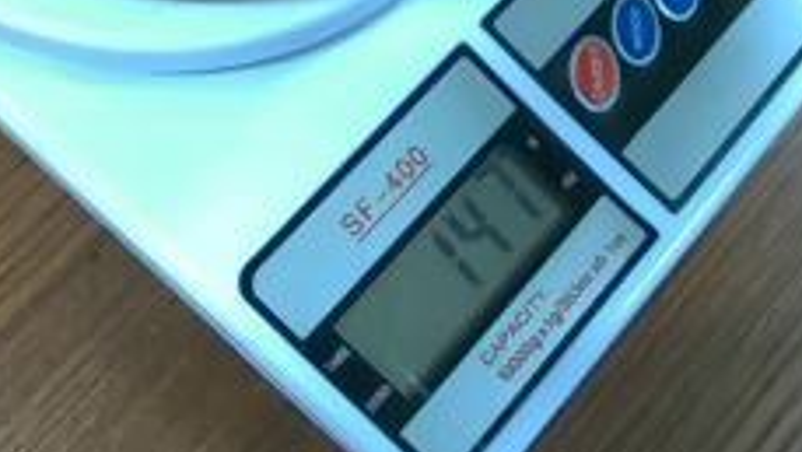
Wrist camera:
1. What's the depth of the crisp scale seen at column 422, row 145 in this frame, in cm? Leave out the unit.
22.3
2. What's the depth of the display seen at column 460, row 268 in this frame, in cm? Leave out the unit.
22.0
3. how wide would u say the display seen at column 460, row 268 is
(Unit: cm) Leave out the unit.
2.2
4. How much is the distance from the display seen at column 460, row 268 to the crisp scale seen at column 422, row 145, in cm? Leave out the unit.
2.5
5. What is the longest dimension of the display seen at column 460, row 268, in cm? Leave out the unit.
5.1
